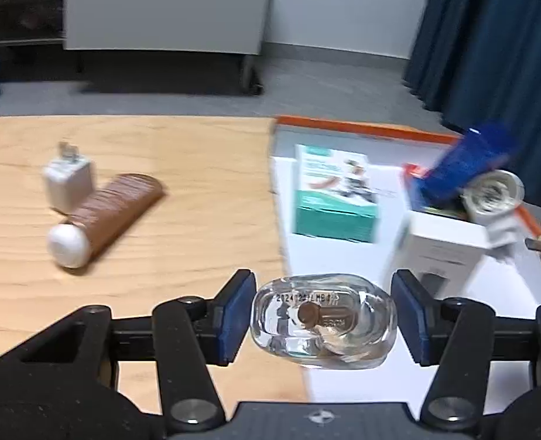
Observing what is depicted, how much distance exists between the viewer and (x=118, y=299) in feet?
0.97

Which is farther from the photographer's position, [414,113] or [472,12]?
[414,113]

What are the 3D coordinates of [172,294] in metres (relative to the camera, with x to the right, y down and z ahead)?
(-0.071, 0.054, 0.307)

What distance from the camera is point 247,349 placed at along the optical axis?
11.00 inches

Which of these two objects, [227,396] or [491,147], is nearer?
[227,396]

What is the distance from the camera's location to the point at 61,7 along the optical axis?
1.17 m

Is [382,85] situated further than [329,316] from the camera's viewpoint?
Yes

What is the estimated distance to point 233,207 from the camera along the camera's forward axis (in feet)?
1.28

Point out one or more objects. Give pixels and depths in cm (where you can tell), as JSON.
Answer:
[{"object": "orange-rimmed tray", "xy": [360, 126], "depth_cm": 44.3}, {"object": "wooden table", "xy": [4, 249], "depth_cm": 30.7}, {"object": "brown tube", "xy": [110, 217], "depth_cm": 32.4}, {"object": "white charger", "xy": [67, 182], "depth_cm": 32.9}, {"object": "clear refill bottle", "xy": [322, 328]}, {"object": "white box", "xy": [443, 252], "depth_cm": 27.5}]

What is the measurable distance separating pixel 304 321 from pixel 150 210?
266mm

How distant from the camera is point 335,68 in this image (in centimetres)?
178.3

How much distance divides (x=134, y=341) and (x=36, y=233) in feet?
0.93

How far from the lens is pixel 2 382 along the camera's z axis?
0.211ft

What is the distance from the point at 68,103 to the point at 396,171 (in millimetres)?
1151

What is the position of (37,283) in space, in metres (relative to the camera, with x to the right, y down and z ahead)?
(-0.174, 0.049, 0.290)

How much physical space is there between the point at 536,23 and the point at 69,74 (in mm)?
1578

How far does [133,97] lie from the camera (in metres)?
1.32

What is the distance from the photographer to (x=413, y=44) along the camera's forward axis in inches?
65.78
